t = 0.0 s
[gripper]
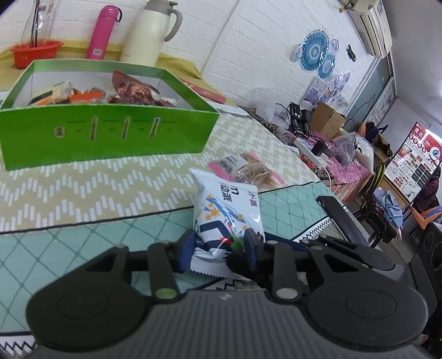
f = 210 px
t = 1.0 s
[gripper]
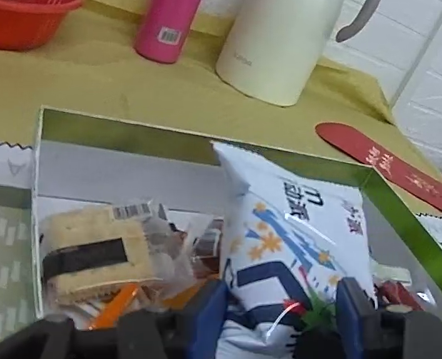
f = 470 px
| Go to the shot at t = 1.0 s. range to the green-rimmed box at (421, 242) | 33 centimetres |
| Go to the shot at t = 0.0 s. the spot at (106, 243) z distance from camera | 14 centimetres |
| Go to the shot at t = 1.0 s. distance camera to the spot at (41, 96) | 41 centimetres |
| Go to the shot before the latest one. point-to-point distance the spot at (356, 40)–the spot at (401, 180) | 172 centimetres |
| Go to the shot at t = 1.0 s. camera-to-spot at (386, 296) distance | 30 centimetres |
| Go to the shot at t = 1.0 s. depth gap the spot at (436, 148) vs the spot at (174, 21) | 37 centimetres |
